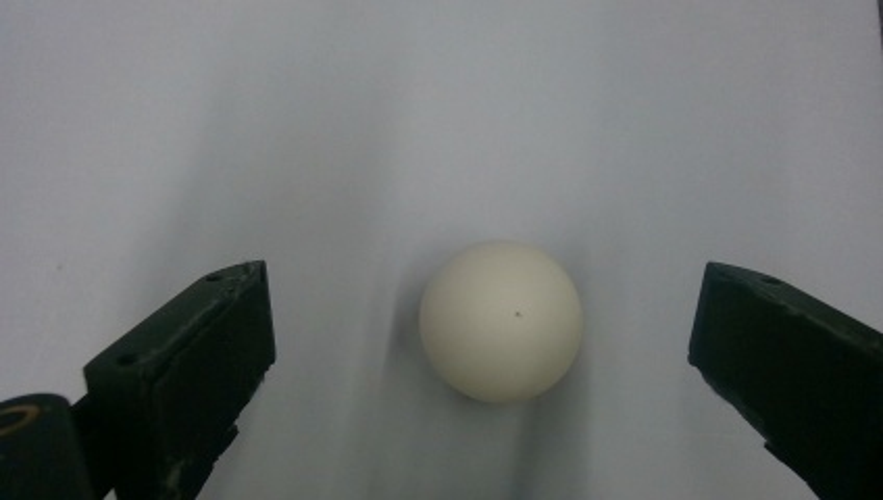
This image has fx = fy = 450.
[request] Would the white ball go between two walls 1 centimeter apart? Yes or no?
[reply] no
[request] Estimate depth: the white ball. Answer in centimeters. Number only.
[reply] 9.3
